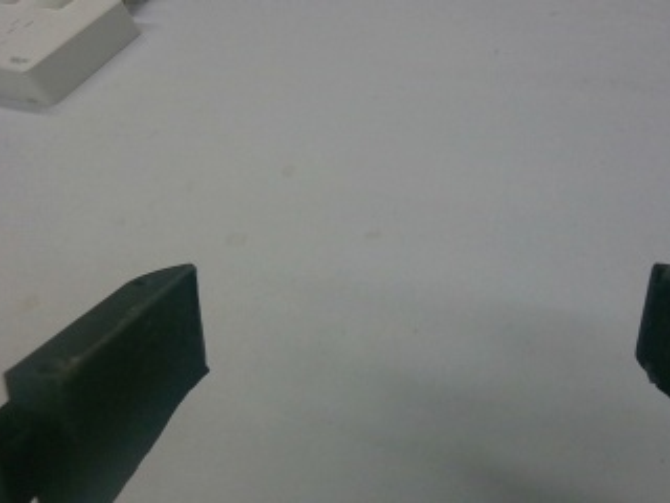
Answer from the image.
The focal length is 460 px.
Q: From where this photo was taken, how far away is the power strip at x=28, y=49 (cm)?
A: Approximately 30 centimetres.
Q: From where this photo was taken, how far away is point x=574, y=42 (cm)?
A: Approximately 25 centimetres.
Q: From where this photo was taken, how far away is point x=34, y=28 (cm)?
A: Approximately 33 centimetres.
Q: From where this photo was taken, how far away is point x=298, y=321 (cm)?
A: Approximately 17 centimetres.
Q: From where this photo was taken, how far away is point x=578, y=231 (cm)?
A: Approximately 17 centimetres.
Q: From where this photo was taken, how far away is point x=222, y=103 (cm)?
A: Approximately 27 centimetres.
